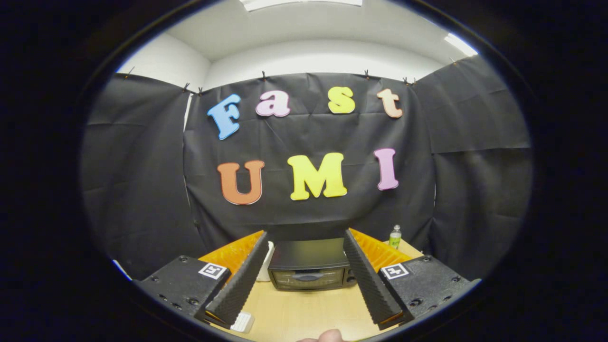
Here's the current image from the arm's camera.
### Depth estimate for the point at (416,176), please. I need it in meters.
~0.939 m

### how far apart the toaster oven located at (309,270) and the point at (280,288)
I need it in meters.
~0.171 m

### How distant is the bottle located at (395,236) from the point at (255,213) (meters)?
~0.800 m

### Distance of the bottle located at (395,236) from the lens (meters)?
~0.618 m

